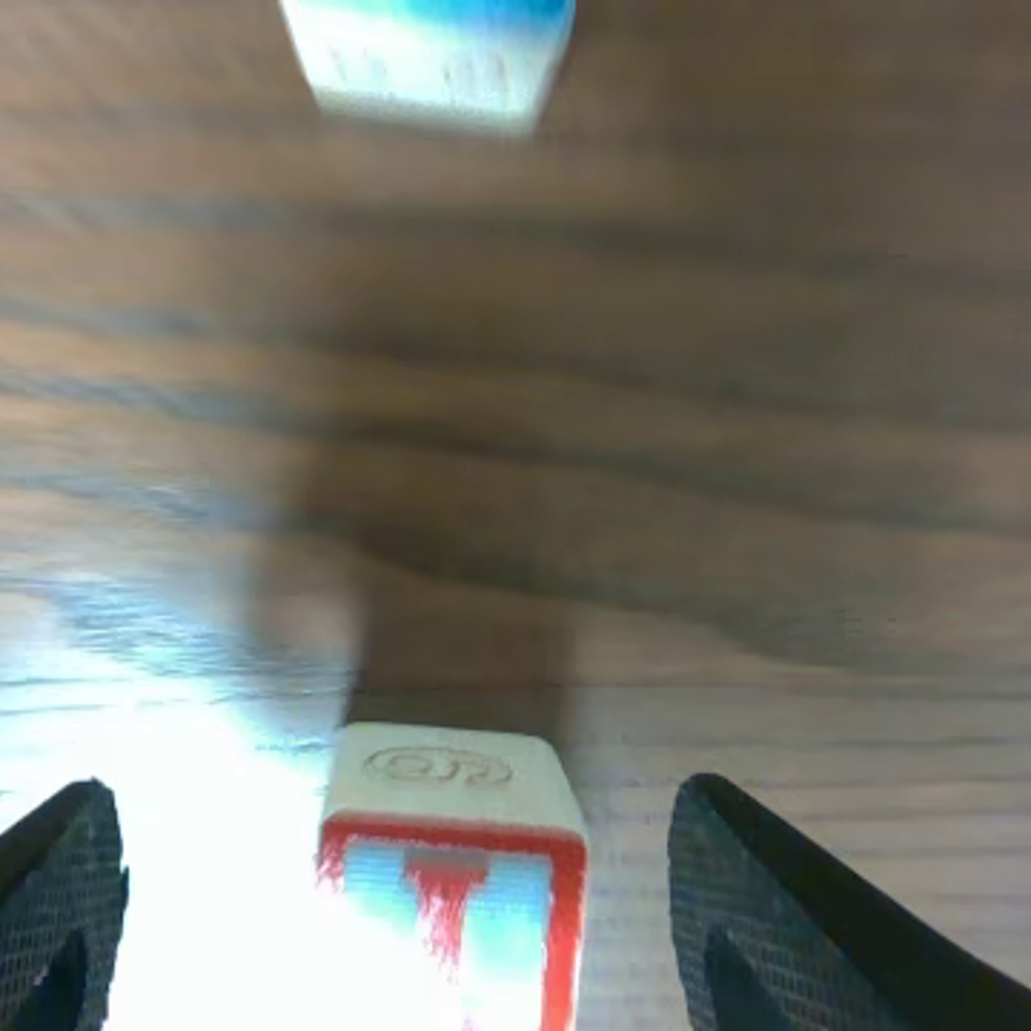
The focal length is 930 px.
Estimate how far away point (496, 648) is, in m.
0.128
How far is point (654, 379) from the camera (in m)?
0.124
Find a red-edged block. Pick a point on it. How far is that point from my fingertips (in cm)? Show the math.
Where the fingertips would meet: at (381, 853), depth ≈ 9.5 cm
Red-edged block: at (453, 869), depth ≈ 10.0 cm
Forward = object depth − fingertip depth = 10.0 − 9.5 = 0.5 cm
Right of the fingertips ≈ 0.8 cm
Down from the fingertips ≈ 0.4 cm
Distance = √(forward² + right² + down²) = √(0.5² + 0.8² + 0.4²) = 1.0 cm
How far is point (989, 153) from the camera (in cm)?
12.0
